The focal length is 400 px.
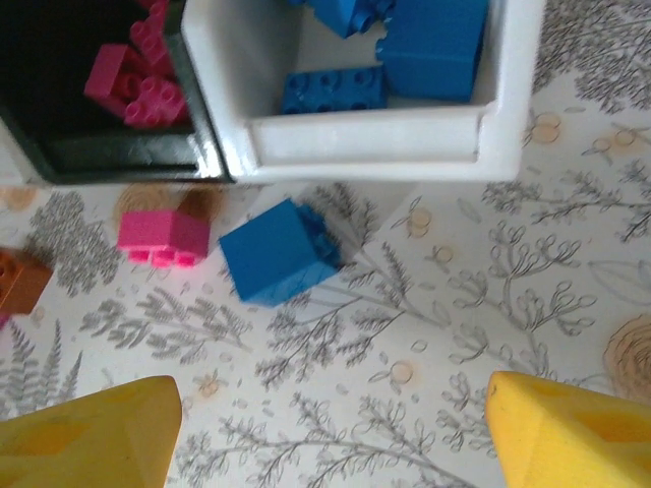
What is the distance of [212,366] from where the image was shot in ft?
0.653

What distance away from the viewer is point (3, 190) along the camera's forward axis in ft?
0.901

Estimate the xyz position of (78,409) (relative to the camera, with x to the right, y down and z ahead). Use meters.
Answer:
(-0.047, 0.031, 0.074)

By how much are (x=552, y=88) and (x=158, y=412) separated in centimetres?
19.8

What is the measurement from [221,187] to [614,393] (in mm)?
203

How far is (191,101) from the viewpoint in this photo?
163 mm

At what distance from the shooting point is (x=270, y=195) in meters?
0.210

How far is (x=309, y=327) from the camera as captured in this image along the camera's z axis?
0.188m

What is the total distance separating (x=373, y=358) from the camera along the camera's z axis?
17.7 centimetres

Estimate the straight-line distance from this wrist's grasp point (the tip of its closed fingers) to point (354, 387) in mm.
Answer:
89

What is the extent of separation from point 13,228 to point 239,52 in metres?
0.214

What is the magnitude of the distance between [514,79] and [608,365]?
0.369 ft

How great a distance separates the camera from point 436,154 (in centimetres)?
15.2

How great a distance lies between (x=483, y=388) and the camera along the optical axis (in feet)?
0.529

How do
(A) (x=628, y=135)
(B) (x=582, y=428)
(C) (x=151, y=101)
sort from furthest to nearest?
1. (C) (x=151, y=101)
2. (A) (x=628, y=135)
3. (B) (x=582, y=428)

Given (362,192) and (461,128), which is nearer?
(461,128)

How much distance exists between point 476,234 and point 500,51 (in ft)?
0.248

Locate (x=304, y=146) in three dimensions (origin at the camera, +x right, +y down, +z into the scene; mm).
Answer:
(-10, -40, 165)

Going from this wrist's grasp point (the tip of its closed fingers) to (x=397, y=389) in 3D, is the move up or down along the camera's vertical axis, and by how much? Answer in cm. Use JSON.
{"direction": "down", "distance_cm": 2.7}

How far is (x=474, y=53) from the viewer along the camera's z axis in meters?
0.158

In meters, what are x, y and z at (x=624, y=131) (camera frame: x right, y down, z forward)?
(0.125, -0.047, 0.166)

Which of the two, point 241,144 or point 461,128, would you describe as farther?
point 241,144

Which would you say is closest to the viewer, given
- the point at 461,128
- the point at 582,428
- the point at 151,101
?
the point at 582,428

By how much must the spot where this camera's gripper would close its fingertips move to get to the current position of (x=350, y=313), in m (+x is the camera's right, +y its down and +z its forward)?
(0.009, -0.003, 0.091)

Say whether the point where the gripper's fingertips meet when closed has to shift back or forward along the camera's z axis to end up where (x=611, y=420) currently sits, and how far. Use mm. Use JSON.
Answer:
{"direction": "back", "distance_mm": 23}

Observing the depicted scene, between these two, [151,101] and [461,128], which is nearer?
[461,128]

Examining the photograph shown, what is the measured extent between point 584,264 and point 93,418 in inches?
6.81
